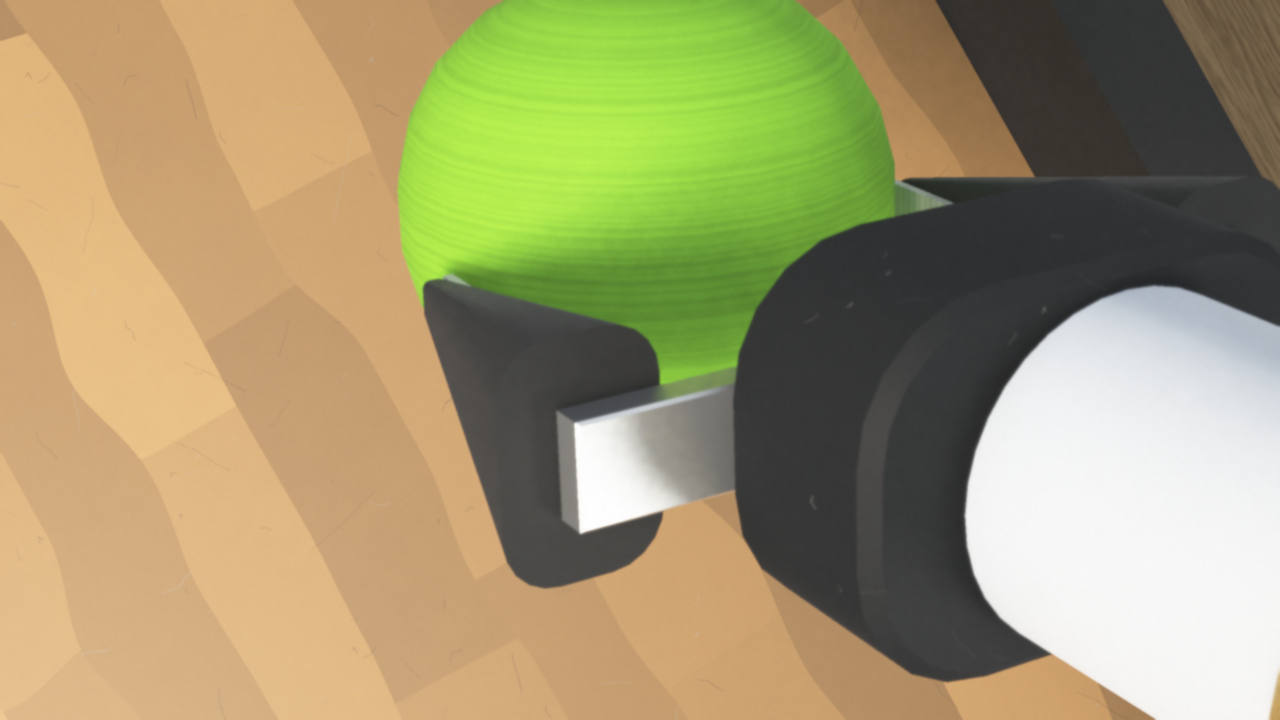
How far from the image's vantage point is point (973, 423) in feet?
0.968

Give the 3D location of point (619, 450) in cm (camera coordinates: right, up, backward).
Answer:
(-0.3, -1.2, -31.0)

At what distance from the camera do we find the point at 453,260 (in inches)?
14.82

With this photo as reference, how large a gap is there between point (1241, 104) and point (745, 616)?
3.270 feet

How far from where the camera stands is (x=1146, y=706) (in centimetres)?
28.0

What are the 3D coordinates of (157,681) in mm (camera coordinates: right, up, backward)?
(-123, -82, -620)

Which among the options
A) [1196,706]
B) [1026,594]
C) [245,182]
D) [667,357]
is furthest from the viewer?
[245,182]

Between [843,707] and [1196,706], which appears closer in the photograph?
[1196,706]

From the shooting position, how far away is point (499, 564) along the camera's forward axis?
620 mm

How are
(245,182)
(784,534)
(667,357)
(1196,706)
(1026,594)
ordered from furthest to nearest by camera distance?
(245,182) > (667,357) > (784,534) > (1026,594) > (1196,706)

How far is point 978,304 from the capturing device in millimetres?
291

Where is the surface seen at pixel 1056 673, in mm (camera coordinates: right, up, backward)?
(106, -80, -620)

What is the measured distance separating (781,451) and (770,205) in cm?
6.9

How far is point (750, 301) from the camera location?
1.209 ft

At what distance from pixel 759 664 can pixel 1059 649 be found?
33.2cm

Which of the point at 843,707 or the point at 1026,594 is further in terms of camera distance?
the point at 843,707

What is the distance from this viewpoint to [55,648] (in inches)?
24.41

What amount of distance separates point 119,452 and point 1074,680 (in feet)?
0.820

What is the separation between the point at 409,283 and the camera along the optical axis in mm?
619

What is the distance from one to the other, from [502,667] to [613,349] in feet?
1.047

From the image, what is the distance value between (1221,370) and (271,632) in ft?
1.268

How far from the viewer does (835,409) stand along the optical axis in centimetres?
29.4

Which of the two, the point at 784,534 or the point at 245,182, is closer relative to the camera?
the point at 784,534
